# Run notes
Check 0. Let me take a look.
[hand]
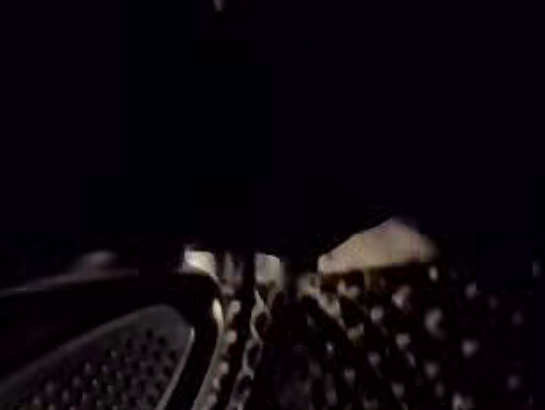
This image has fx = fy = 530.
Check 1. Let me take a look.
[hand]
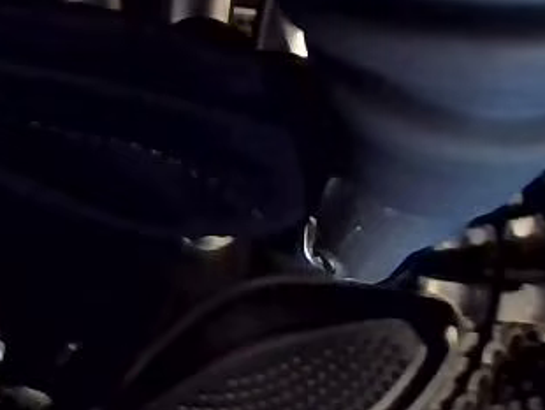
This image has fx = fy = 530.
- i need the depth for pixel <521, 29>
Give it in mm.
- 74mm
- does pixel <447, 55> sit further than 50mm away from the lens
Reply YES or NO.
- YES
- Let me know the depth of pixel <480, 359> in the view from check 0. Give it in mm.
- 76mm
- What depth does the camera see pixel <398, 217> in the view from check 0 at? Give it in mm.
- 100mm
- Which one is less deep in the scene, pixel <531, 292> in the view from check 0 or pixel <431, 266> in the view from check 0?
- Pixel <531, 292> in the view from check 0
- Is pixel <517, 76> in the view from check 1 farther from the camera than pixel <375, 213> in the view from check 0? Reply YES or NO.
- NO
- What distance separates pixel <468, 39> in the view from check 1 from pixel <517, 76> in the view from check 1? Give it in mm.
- 9mm
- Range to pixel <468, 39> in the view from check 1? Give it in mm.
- 76mm
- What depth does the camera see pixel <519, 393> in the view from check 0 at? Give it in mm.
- 72mm
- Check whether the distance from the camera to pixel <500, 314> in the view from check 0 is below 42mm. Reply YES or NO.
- NO
